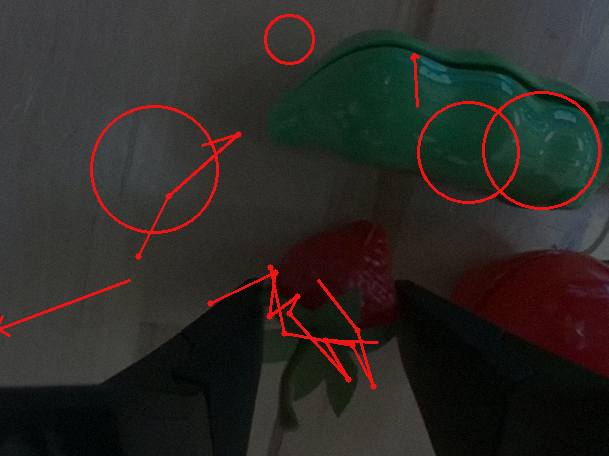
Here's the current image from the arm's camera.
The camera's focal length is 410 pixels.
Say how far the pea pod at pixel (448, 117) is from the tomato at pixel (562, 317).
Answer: 53 mm
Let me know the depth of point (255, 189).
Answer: 110 mm
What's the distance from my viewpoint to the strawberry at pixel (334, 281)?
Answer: 94 mm
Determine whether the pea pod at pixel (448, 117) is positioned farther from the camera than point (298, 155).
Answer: No
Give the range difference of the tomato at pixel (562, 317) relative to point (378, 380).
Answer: -37 mm
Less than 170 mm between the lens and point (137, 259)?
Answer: Yes
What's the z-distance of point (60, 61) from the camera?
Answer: 94 mm
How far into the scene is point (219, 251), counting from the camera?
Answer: 112 mm
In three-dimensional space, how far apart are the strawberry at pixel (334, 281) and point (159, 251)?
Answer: 48 mm
